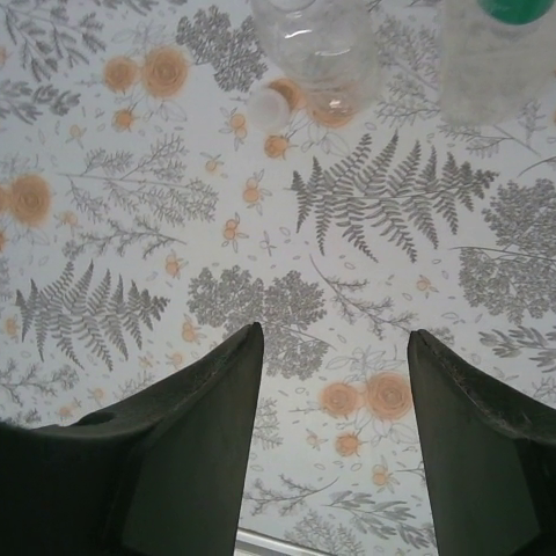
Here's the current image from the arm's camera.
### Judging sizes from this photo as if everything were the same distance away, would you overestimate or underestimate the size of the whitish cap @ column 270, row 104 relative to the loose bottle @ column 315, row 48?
underestimate

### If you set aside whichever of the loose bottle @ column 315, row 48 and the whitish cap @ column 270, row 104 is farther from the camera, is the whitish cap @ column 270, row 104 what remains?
no

